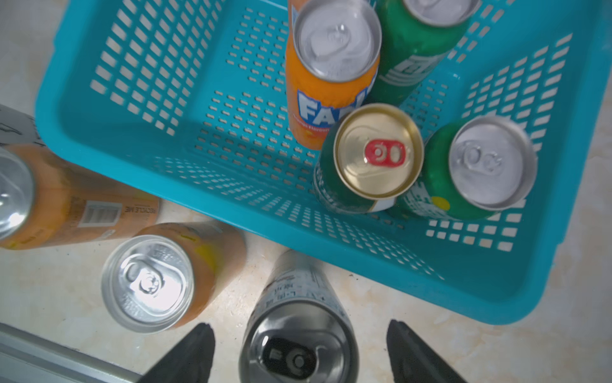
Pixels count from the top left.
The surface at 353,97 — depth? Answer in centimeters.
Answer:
14.4cm
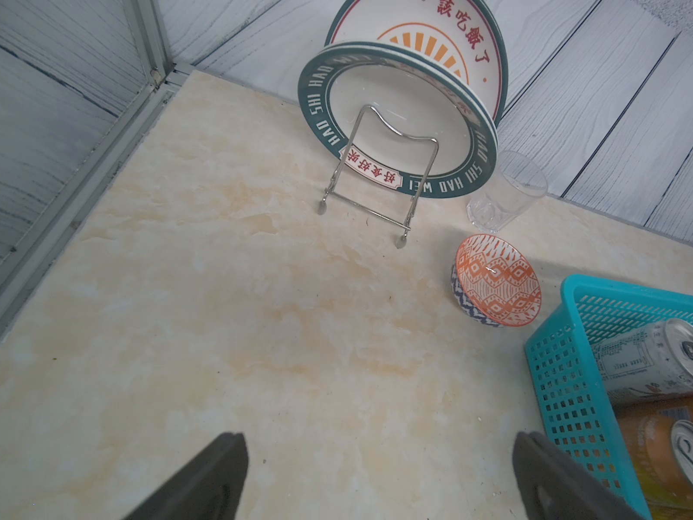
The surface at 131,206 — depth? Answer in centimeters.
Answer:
32.6cm
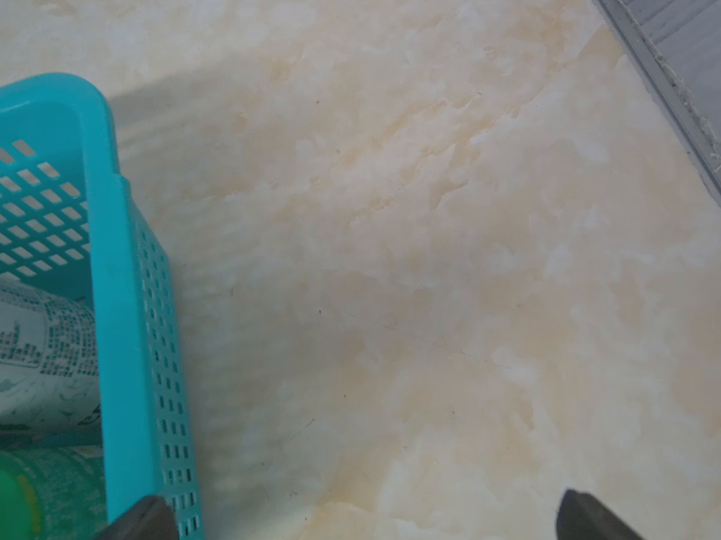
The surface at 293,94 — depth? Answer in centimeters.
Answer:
28.3cm
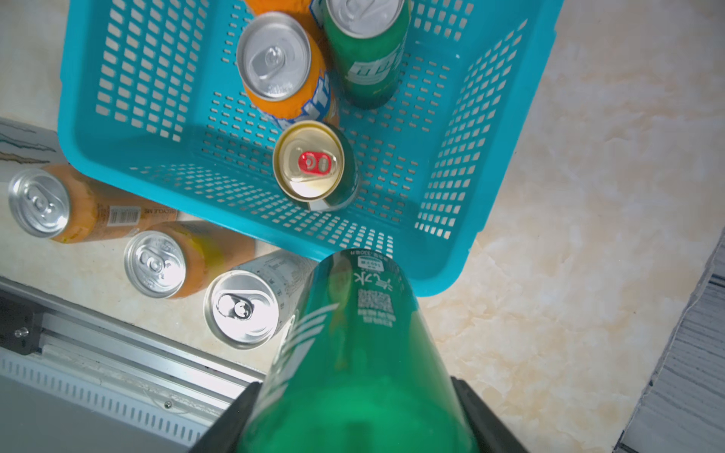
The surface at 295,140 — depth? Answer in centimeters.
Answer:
18.8cm
